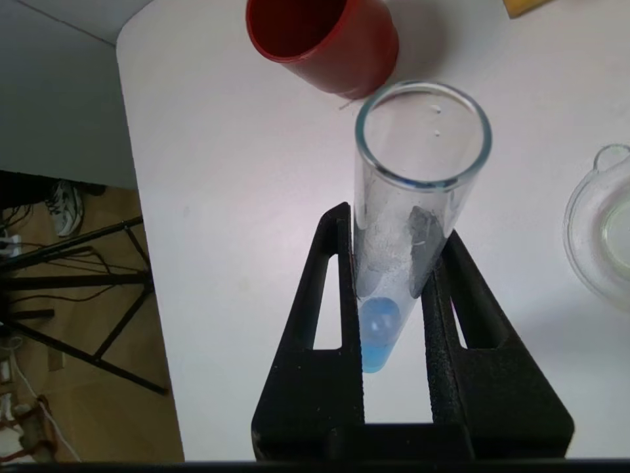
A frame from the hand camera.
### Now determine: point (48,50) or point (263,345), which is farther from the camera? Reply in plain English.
Point (48,50), I'd say.

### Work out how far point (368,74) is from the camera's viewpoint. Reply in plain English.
30.3 cm or so.

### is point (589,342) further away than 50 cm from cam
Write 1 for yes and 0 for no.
0

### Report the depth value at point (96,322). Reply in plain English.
About 183.0 cm from the camera.

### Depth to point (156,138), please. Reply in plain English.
46.8 cm.

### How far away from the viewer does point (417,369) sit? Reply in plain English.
The depth is 30.2 cm.

